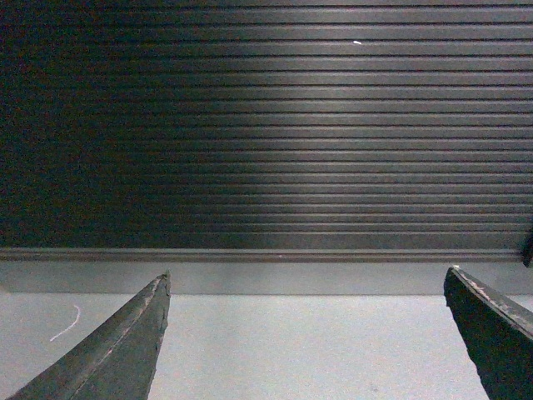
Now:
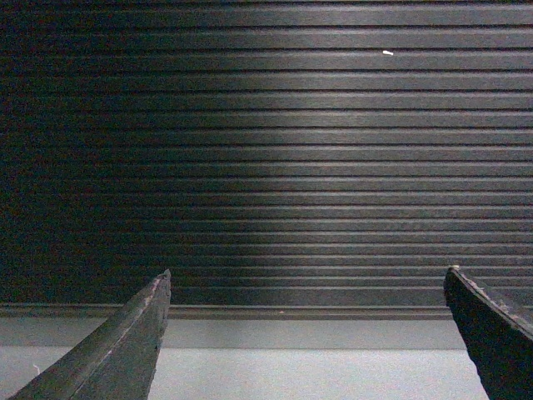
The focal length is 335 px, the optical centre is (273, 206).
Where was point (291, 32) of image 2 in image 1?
[289, 31]
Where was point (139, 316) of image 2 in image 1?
on the gripper
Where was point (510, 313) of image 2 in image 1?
on the gripper
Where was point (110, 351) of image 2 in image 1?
on the gripper
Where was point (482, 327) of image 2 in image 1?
on the gripper
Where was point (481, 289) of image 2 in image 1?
on the gripper
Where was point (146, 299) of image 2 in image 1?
on the gripper
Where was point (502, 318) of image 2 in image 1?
on the gripper
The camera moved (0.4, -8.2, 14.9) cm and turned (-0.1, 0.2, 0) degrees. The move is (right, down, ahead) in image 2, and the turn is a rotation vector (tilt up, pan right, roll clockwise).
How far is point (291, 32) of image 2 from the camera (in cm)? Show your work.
Same point in image 1: (289, 31)
Lens distortion: small
Without the rotation = (289, 31) rotated by (0.1, -0.2, 0) degrees = (288, 30)
Shift in x = 288 - 291 = -3 px, too small to triangulate
Depth: about 37.3 cm
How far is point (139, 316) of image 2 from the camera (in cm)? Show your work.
Same point in image 1: it moves with the camera, so can't triangulate
Depth: about 8.1 cm
